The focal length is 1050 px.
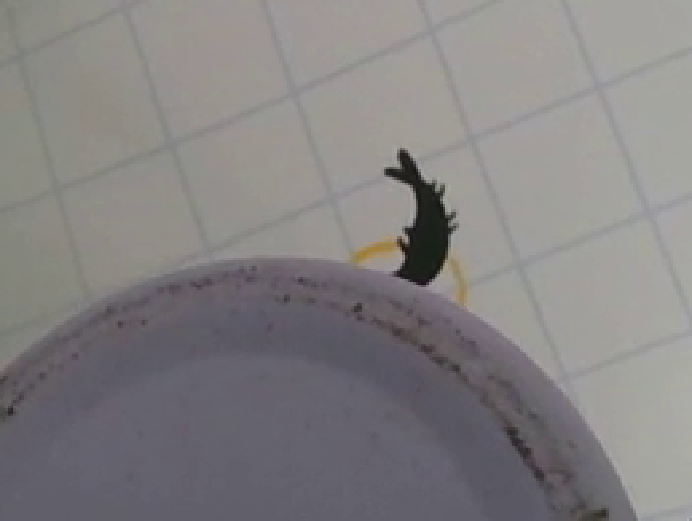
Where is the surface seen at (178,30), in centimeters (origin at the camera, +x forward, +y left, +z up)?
(63.3, 10.3, 14.1)

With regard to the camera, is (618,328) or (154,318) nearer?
(154,318)

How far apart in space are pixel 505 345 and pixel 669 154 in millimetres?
532

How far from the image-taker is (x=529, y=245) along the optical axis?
0.599m

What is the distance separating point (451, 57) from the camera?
0.605 m

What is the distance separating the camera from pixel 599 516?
0.247 feet

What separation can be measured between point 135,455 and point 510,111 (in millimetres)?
537

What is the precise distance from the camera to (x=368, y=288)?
0.086m

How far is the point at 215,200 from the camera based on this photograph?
24.78 inches

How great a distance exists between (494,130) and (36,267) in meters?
0.293

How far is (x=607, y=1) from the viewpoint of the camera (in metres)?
0.591

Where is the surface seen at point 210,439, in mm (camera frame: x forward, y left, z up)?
(83, 11, -14)

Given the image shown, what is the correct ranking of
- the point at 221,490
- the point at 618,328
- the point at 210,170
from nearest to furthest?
the point at 221,490 < the point at 618,328 < the point at 210,170

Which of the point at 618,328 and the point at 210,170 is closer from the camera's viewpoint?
the point at 618,328

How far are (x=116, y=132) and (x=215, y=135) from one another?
0.064 metres

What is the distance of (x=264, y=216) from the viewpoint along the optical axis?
0.625m

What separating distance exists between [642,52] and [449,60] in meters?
0.105

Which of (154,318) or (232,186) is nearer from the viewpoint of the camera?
(154,318)

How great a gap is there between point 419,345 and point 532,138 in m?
0.530

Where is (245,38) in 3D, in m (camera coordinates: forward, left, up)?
(0.626, 0.061, 0.134)

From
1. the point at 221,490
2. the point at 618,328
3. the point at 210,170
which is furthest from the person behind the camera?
the point at 210,170

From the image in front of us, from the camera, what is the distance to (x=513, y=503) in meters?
0.077

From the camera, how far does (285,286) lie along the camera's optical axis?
3.47 inches
